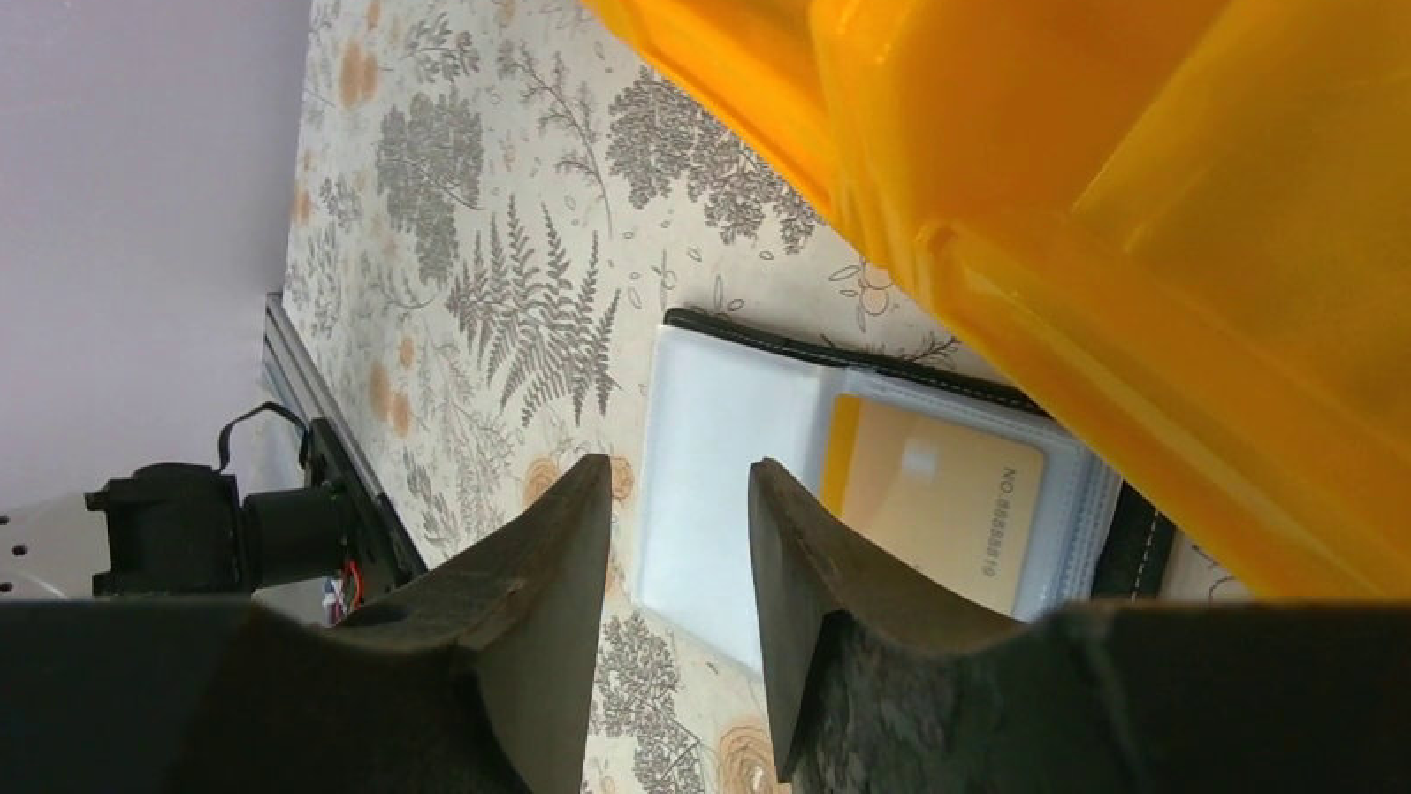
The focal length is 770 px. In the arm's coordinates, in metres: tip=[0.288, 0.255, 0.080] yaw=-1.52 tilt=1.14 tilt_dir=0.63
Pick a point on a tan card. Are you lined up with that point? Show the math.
Tan card: at (927, 480)
Spot straight below the gripper: (872, 450)
Offset right in the image ≈ 0.015 m
Offset up in the image ≈ -0.006 m
Image right, in the arm's axes = (cos(yaw), sin(yaw)) = (cos(-1.52), sin(-1.52)) = (0.051, -0.999)
Image up, in the arm's axes = (-sin(yaw), cos(yaw)) = (0.999, 0.051)
Move = offset right × image right + offset up × image up = 0.015 × (0.051, -0.999) + (-0.006) × (0.999, 0.051) = (-0.005, -0.015) m
Target = tip + move = (0.288, 0.255) + (-0.005, -0.015) = (0.283, 0.240) m
Length of the move = √((-0.005)² + (-0.015)²) = 0.016 m
Lined up (within 0.02 m)? 0.016 < 0.02, so yes
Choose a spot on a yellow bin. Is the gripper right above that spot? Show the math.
Yellow bin: at (1098, 129)
Spot straight below the gripper: (872, 450)
Offset right in the image ≈ 0.054 m
Offset up in the image ≈ 0.065 m
Image right, in the arm's axes = (cos(yaw), sin(yaw)) = (cos(-1.52), sin(-1.52)) = (0.051, -0.999)
Image up, in the arm's axes = (-sin(yaw), cos(yaw)) = (0.999, 0.051)
Move = offset right × image right + offset up × image up = 0.054 × (0.051, -0.999) + 0.065 × (0.999, 0.051) = (0.068, -0.051) m
Target = tip + move = (0.288, 0.255) + (0.068, -0.051) = (0.356, 0.204) m
Length of the move = √(0.068² + (-0.051)²) = 0.085 m
Lined up (within 0.02 m)? 0.085 ≥ 0.02, so no
